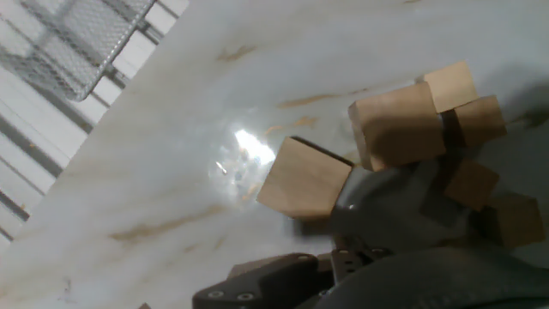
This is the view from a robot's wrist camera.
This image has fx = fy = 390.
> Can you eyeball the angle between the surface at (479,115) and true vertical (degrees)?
88
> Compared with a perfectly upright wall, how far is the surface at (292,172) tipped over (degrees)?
89
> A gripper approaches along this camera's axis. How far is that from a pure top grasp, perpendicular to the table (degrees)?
4
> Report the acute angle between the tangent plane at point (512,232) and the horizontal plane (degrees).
2
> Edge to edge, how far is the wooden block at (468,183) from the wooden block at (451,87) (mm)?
34
